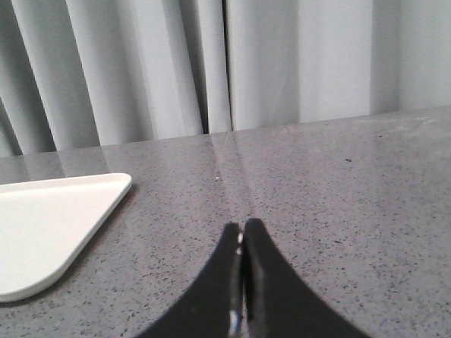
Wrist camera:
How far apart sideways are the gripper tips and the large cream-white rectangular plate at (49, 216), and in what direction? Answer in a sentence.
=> Lining my fingers up with the large cream-white rectangular plate takes a sideways move of 0.22 metres to the left.
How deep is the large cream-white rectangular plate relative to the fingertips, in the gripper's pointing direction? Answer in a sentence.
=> The axial distance from the jaws to the large cream-white rectangular plate is 0.26 metres.
